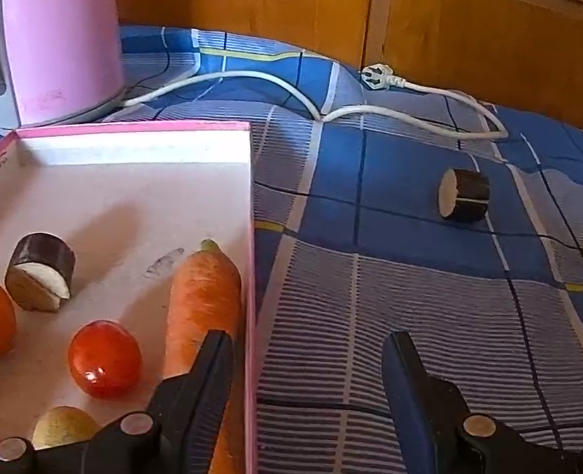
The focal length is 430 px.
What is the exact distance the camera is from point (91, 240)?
0.224 metres

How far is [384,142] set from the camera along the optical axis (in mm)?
333

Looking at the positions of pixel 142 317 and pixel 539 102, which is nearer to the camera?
pixel 142 317

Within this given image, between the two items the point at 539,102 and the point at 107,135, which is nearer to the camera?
the point at 107,135

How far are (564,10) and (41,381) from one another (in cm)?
60.7

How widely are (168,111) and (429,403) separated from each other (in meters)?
0.337

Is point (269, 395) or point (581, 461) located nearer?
point (581, 461)

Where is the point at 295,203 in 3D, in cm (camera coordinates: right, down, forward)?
(0.3, -2.1, 27.7)

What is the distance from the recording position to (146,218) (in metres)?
0.242

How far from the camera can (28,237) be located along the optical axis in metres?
0.176

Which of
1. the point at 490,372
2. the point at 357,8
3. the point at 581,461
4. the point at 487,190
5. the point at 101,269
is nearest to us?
the point at 581,461

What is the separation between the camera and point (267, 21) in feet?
1.544

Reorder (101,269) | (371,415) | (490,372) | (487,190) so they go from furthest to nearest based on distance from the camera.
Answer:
(487,190)
(101,269)
(490,372)
(371,415)

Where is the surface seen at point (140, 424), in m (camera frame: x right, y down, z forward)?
(-0.030, 0.037, 0.075)

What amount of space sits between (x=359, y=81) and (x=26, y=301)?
41.1 cm

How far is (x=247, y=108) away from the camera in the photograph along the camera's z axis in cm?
35.0

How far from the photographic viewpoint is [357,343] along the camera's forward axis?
0.188 metres

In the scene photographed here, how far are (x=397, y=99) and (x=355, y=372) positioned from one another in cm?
32.7

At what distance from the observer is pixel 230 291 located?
16.4 cm

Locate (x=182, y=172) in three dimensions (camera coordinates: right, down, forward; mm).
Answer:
(-73, -43, 282)

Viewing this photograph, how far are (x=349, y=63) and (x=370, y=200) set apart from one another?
0.903 ft

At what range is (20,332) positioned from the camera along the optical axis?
0.168 meters

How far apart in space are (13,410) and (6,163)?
0.200 metres
